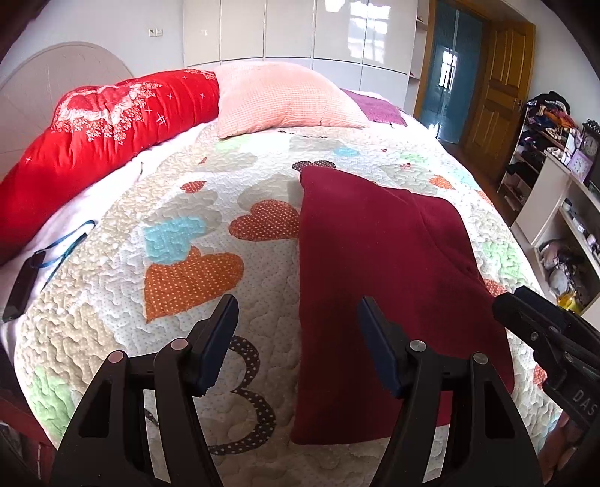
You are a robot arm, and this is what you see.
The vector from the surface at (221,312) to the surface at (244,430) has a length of 9.6 cm.
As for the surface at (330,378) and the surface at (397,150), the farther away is the surface at (397,150).
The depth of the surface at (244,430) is 11.6 cm.
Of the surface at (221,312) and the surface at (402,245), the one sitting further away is the surface at (402,245).
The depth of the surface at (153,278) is 19.5 cm.
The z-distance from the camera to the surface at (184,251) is 22.4 cm.
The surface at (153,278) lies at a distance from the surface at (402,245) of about 24.2 cm.
